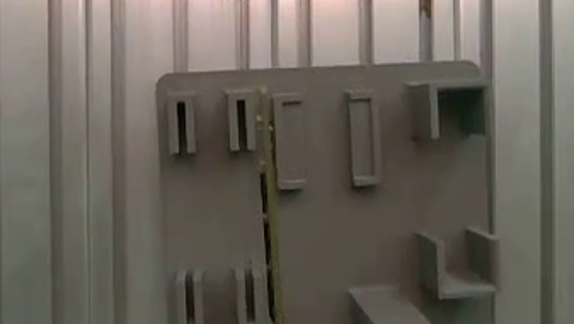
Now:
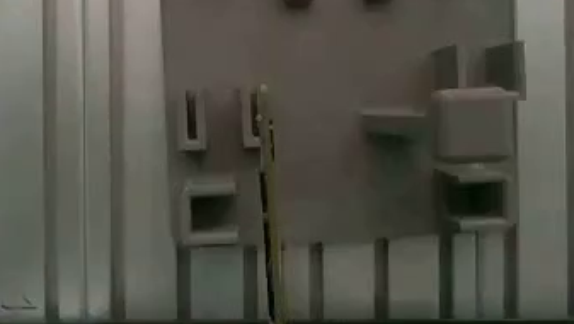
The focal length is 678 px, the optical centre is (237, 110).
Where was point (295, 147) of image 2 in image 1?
[286, 322]
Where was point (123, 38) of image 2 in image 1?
[125, 218]
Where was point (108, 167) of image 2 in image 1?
out of view
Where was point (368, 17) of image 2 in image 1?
[355, 203]
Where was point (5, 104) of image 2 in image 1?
[15, 281]
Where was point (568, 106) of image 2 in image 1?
[541, 279]
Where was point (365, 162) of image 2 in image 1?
out of view
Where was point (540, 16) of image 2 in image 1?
[517, 195]
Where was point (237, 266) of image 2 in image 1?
out of view
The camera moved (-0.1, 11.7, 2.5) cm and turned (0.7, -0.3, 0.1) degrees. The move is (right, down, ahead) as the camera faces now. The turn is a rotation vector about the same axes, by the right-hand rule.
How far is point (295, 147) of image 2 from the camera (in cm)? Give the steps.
In image 1: (286, 322)
Lens distortion: small
With the camera's turn undone = (286, 322) rotated by (-0.7, 0.3, -0.1) degrees = (290, 331)
Shift in y = 331 - 147 = 184 px
Pixels from centre = 331 - 110 = 221 px
Depth = (focal length * move down - pixels from centre * move ahead) / shift = (678 * 11.7 - 221 * 2.5) / 184 = (7932.6 - 552.5) / 184 = 7380.1 / 184 = 40.1 cm
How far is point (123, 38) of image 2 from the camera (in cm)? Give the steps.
In image 1: (125, 218)
Lens distortion: small
With the camera's turn undone = (125, 218) rotated by (-0.7, 0.3, -0.1) degrees = (129, 227)
Shift in y = 227 - 38 = 189 px
Pixels from centre = 227 - 110 = 117 px
Depth = (focal length * move down - pixels from centre * move ahead) / shift = (678 * 11.7 - 117 * 2.5) / 189 = (7932.6 - 292.5) / 189 = 7640.1 / 189 = 40.4 cm
